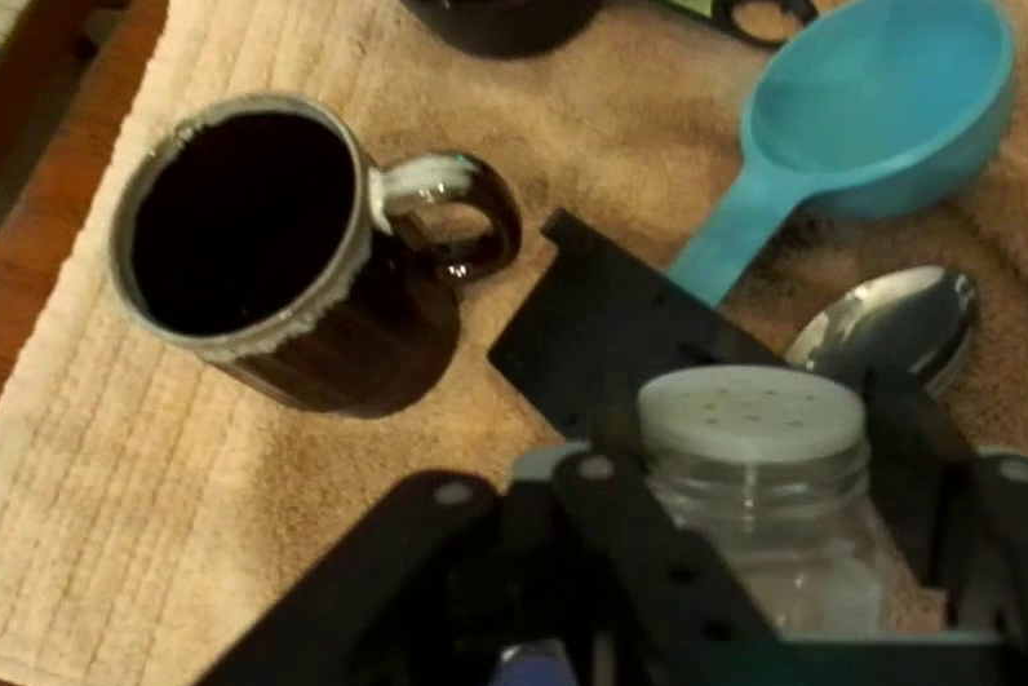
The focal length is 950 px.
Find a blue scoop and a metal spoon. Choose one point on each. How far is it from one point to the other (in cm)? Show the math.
Blue scoop: at (878, 109), depth: about 26.2 cm
Metal spoon: at (902, 322), depth: about 25.8 cm
Gap in the image plane: about 5.9 cm
Depth gap = 26.2 - 25.8 = 0.4 cm
Distance = sqrt(gap in the image plane^2 + depth gap^2) = sqrt(5.9^2 + 0.4^2) = 5.9 cm
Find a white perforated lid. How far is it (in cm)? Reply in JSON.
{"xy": [747, 415], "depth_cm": 15.8}
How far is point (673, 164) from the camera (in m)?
0.316
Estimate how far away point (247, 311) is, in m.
0.282
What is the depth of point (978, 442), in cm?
25.7
